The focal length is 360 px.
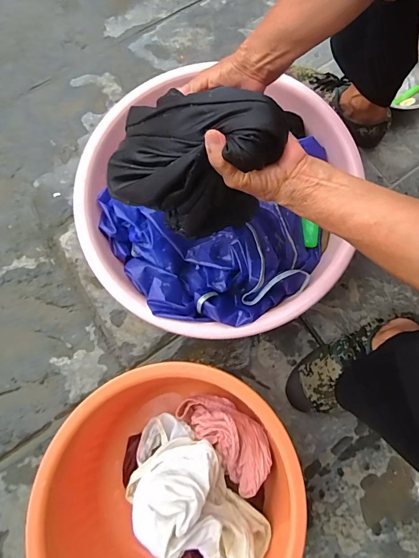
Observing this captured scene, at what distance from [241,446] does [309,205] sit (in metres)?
0.389

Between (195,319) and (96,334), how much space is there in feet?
0.840

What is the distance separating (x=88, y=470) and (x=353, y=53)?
30.30 inches

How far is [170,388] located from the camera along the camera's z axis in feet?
2.179

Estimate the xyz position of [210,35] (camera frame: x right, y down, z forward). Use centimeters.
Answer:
(0.5, -55.8, 74.8)

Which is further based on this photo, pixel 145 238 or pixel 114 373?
pixel 114 373

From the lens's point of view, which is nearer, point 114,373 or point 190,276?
point 190,276

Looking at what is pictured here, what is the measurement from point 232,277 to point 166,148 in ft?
0.784

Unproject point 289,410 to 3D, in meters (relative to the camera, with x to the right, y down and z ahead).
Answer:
(0.145, 0.215, 0.643)

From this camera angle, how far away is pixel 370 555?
61.3cm

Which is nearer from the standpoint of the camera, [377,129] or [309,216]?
[309,216]

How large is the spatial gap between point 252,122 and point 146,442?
1.689 ft

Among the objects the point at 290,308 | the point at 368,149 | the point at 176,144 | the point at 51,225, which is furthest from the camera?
the point at 51,225

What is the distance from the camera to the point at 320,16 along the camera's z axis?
0.339 m

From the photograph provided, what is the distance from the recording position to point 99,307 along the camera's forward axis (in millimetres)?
707

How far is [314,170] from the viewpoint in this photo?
0.334 metres

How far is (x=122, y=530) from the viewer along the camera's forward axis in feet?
2.057

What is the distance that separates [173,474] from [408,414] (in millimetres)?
325

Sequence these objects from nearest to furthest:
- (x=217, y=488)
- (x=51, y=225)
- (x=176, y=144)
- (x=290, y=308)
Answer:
1. (x=176, y=144)
2. (x=290, y=308)
3. (x=217, y=488)
4. (x=51, y=225)

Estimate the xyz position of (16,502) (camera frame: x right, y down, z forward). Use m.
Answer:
(-0.295, 0.341, 0.689)

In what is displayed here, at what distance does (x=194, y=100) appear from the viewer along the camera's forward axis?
12.68 inches

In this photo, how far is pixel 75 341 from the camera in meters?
0.705

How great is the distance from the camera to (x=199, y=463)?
1.792ft
